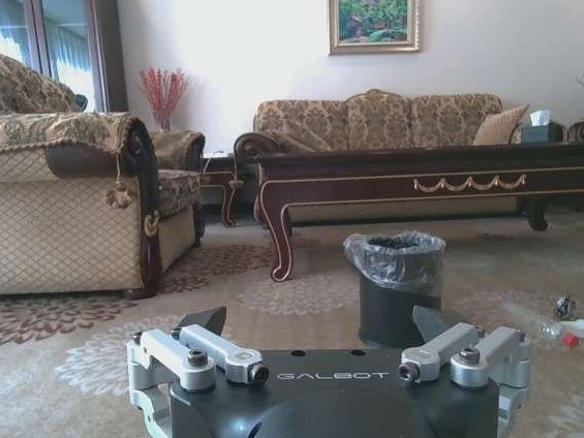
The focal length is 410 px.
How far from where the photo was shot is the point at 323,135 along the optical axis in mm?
3320

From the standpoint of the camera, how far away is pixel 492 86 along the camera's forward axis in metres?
3.594

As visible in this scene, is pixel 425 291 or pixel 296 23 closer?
pixel 425 291

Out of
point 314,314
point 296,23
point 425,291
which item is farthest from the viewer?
point 296,23

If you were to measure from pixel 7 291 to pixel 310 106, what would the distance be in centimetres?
251.0

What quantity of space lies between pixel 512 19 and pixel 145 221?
364.2cm

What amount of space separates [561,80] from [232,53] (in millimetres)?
2939

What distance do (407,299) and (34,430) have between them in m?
0.824

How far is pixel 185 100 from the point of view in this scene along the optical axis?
3.598 meters

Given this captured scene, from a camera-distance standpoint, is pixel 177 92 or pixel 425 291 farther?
pixel 177 92

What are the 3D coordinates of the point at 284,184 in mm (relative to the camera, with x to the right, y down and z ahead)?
(-27, -134, 1584)

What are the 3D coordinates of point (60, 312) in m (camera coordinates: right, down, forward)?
(-0.797, 0.322, 1.405)

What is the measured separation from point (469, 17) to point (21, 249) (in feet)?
12.298

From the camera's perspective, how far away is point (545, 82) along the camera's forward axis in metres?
3.585

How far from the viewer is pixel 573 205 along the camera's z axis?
10.066 feet

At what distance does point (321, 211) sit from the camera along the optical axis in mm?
2819

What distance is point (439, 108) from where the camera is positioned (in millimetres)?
3314

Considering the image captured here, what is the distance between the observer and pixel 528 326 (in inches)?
44.10

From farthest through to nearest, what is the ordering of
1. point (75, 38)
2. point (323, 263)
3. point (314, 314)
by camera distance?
point (75, 38), point (323, 263), point (314, 314)

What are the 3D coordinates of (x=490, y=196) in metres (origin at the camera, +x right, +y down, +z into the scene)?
(0.746, -0.084, 1.514)

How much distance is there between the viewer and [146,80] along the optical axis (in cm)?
332.7

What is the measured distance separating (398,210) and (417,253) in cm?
175.8
